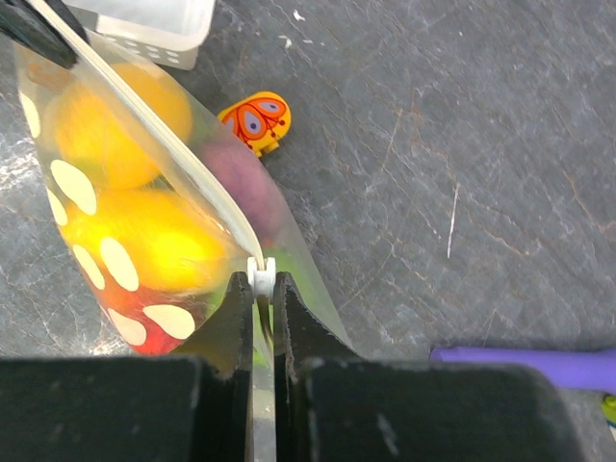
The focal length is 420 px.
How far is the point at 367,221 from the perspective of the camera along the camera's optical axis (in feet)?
1.244

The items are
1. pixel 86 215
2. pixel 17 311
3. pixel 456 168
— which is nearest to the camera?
pixel 86 215

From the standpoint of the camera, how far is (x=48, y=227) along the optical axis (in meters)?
0.307

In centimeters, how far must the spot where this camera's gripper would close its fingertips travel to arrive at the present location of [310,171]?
22.5

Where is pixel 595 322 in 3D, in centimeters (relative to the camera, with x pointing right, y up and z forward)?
(29.5, -9.5, 45.4)

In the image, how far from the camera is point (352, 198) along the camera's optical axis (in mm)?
374

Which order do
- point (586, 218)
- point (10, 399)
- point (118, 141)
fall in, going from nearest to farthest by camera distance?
point (10, 399) → point (118, 141) → point (586, 218)

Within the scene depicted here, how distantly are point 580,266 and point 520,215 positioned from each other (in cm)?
9.0

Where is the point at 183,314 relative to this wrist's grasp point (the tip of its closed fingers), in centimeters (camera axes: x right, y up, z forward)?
(-4.6, -2.4, 5.1)

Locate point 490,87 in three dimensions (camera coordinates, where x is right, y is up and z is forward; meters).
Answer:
(0.170, 0.136, 0.407)

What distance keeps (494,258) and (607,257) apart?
134 millimetres

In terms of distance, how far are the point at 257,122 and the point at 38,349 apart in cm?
24.8

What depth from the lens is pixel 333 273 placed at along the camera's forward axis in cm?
37.3

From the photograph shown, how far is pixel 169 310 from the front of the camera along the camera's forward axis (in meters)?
0.200

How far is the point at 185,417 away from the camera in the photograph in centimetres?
3.2

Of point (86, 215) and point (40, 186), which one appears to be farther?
point (40, 186)

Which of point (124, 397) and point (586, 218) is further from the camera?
point (586, 218)

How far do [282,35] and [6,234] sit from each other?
0.899 feet

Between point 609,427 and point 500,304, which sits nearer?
point 500,304

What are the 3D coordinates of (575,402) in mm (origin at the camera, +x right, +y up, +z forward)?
(275, -178, 453)

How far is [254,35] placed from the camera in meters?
0.344

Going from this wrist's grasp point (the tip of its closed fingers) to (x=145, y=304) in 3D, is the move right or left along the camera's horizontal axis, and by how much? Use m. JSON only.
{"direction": "left", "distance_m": 0.067}

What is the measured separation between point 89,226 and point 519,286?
39.4 centimetres

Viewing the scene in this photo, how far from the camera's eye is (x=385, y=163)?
38.2cm

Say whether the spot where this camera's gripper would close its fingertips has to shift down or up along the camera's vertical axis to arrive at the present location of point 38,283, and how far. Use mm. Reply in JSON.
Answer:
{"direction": "down", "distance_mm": 24}

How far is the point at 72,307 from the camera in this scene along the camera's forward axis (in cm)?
31.4

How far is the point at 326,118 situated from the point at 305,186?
0.062 meters
